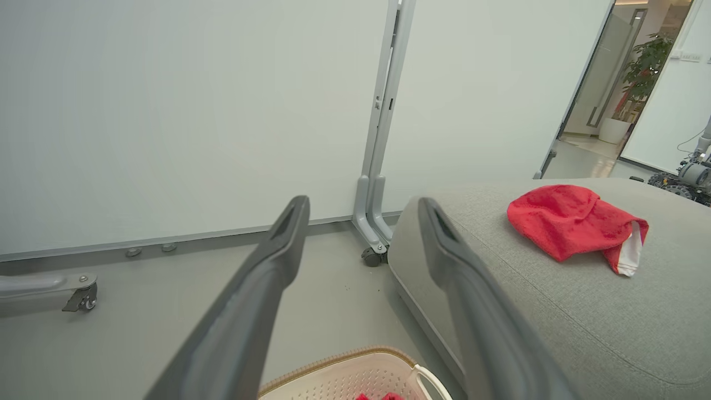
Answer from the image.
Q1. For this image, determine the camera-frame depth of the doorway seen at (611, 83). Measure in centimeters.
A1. 359.9 centimeters

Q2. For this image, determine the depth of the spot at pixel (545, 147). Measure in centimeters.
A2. 130.9 centimeters

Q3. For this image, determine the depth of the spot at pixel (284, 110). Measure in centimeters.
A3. 72.6 centimeters

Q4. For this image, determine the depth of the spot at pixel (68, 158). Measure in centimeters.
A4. 56.2 centimeters

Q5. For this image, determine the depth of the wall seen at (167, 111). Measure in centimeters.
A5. 61.0 centimeters

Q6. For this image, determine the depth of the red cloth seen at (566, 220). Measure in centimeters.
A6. 43.0 centimeters

